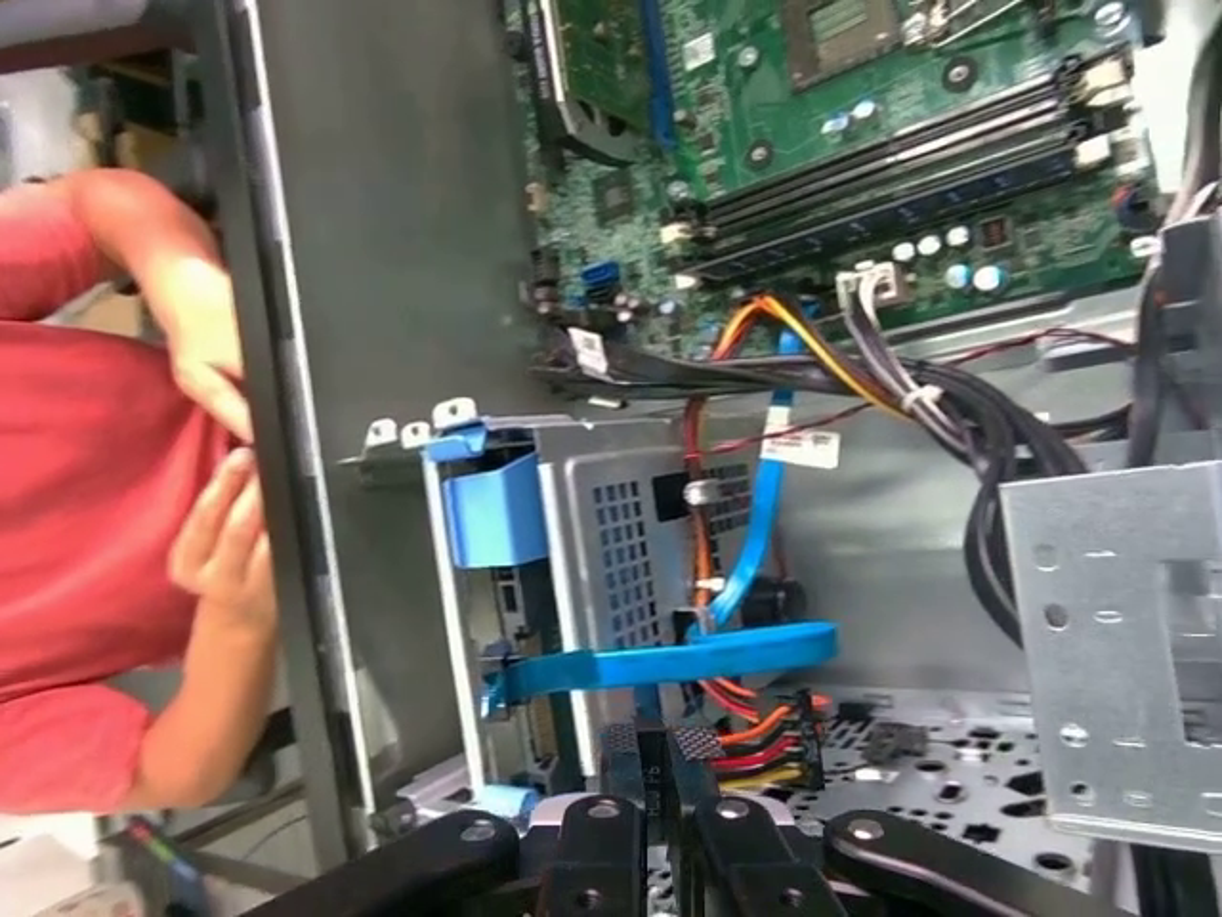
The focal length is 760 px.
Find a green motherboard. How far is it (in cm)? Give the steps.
Location: (795, 142)
Endpoints: (531, 178), (1152, 178)
Size in the image = 1152 - 531 = 621 px
Real size ≈ 25.5 cm
Depth = focal length * real size / size in the image = 760 * 25.5 / 621 = 31.2 cm
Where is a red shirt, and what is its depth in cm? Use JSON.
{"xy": [107, 457], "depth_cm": 67.6}
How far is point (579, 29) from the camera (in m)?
0.279
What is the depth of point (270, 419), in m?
0.243
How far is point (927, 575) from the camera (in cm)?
29.5
